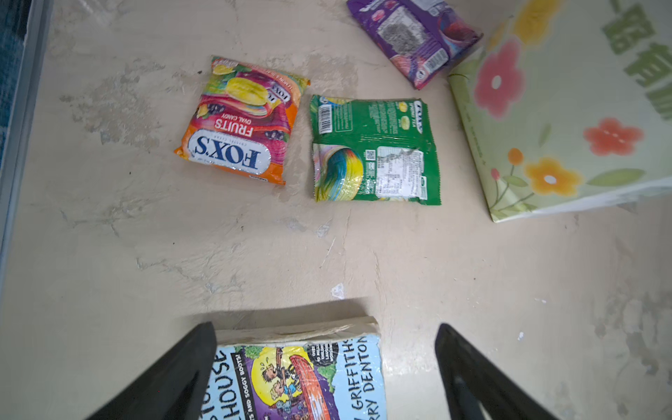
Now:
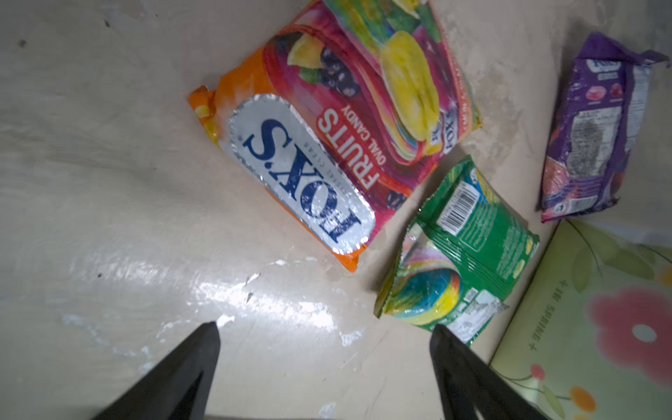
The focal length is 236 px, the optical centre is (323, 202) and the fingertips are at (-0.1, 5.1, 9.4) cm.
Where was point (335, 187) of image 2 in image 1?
[237, 144]
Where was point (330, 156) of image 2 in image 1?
[226, 134]
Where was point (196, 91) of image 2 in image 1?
[176, 149]
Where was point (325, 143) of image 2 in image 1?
[222, 131]
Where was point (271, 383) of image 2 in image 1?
[282, 279]
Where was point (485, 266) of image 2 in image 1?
[366, 133]
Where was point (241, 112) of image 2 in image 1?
[189, 143]
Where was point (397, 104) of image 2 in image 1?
[242, 100]
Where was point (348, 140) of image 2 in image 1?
[229, 124]
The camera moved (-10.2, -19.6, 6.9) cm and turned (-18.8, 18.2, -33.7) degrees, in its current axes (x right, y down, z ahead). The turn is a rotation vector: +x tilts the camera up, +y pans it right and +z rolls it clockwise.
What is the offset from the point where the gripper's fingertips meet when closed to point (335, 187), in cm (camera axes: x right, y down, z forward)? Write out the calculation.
In image 1: (237, 144)
Lens distortion: small
Without the rotation = (237, 144) rotated by (18.8, -18.2, 33.7) degrees = (210, -50)
Disparity in y = -50 − 187 = -237 px
Pixels from centre = -50 − 202 = -252 px
Depth = (focal length × move down − pixels from centre × move ahead) ÷ disparity = (236 × (-19.6) − (-252) × 6.9) ÷ (-237) = (-4625.6 − (-1738.8)) ÷ (-237) = -2886.8 ÷ (-237) = 12.2 cm
Right of the camera = (x − centre x) × depth ÷ focal length = (335 − 323) × 12.2 ÷ 236 = 0.6 cm
Down from the camera = (y − centre y) × depth ÷ focal length = (187 − 202) × 12.2 ÷ 236 = -0.8 cm
Offset = (right, down, depth) − fingertips = (0.6, -0.8, 12.2) − (-0.1, 5.1, 9.4) = (0.7, -5.9, 2.8) cm
Between the fingers? no
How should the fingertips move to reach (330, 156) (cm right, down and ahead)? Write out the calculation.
In image 1: (226, 134)
Lens distortion: small
Without the rotation = (226, 134) rotated by (18.8, -18.2, 33.7) degrees = (202, -79)
Disparity in y = -79 − 156 = -235 px
Pixels from centre = -79 − 202 = -281 px
Depth = (focal length × move down − pixels from centre × move ahead) ÷ disparity = (236 × (-19.6) − (-281) × 6.9) ÷ (-235) = (-4625.6 − (-1938.9)) ÷ (-235) = -2686.7 ÷ (-235) = 11.4 cm
Right of the camera = (x − centre x) × depth ÷ focal length = (330 − 323) × 11.4 ÷ 236 = 0.3 cm
Down from the camera = (y − centre y) × depth ÷ focal length = (156 − 202) × 11.4 ÷ 236 = -2.2 cm
Offset = (right, down, depth) − fingertips = (0.3, -2.2, 11.4) − (-0.1, 5.1, 9.4) = (0.4, -7.3, 2.0) cm
Between the fingers? no
